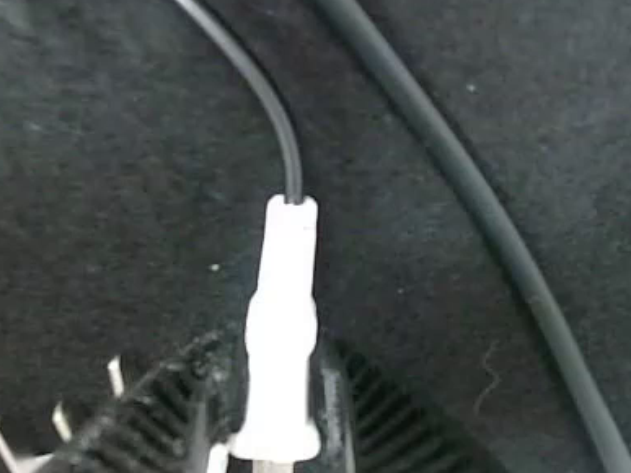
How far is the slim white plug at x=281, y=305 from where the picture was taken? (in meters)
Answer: Approx. 0.12 meters.
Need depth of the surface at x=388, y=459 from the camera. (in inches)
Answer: Approx. 4 inches.
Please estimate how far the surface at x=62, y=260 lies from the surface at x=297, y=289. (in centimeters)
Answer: Approx. 4 centimeters.
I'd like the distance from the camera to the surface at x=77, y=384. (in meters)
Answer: Approx. 0.14 meters.
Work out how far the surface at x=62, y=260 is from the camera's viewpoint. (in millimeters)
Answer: Approx. 128 millimeters.
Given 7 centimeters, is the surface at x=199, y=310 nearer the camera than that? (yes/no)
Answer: No.
